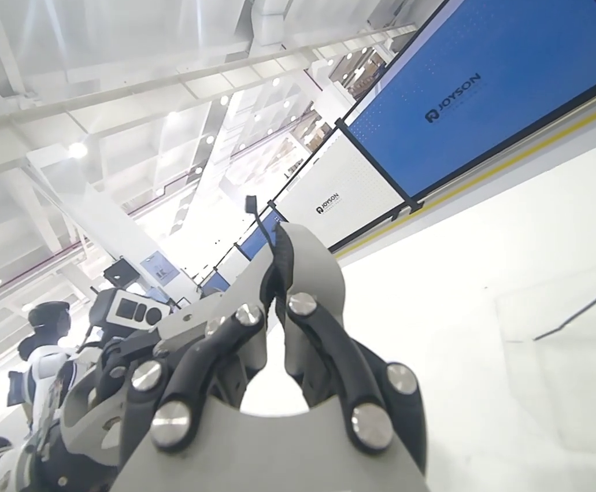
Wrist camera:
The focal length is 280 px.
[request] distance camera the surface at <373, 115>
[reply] About 86.0 in.
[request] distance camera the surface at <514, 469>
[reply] About 6.6 in.
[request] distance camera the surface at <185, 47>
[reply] About 228.7 in.
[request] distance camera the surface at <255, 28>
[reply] About 268.0 in.
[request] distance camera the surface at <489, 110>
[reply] About 73.0 in.
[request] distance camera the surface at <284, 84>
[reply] About 313.0 in.
